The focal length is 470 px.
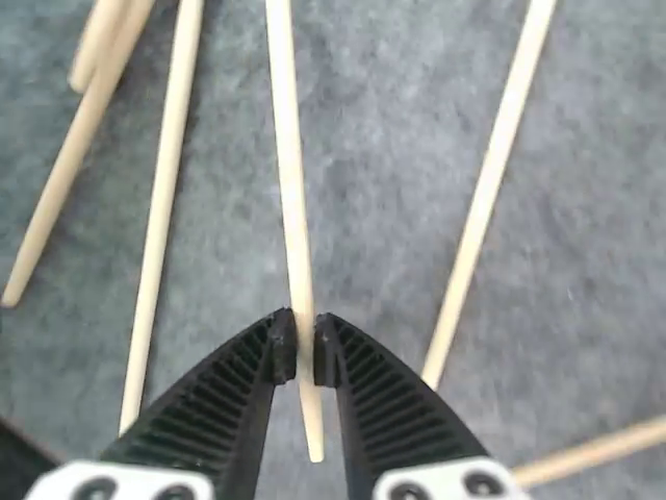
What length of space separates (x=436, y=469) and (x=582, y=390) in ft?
0.361

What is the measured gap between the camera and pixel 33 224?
0.140m

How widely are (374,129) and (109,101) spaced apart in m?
0.074

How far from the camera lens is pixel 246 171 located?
13.7 cm

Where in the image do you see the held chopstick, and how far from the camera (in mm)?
[287,176], 134 mm

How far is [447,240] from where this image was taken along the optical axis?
14.4cm

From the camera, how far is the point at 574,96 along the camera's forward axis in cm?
13.1

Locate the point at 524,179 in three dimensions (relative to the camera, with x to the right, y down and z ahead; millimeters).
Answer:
(53, -21, 138)

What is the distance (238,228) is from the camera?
14.3cm

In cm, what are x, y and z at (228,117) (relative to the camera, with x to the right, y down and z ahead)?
(-3.2, -3.7, 13.2)

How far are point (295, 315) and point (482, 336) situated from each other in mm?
64

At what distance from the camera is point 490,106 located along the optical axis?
13.1 cm

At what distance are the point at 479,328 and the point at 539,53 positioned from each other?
8.4 centimetres

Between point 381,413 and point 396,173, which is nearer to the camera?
point 381,413

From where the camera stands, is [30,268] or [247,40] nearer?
[247,40]

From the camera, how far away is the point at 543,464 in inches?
6.76

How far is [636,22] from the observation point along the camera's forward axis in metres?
0.124

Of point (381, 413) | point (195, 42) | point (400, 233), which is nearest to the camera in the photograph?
point (381, 413)
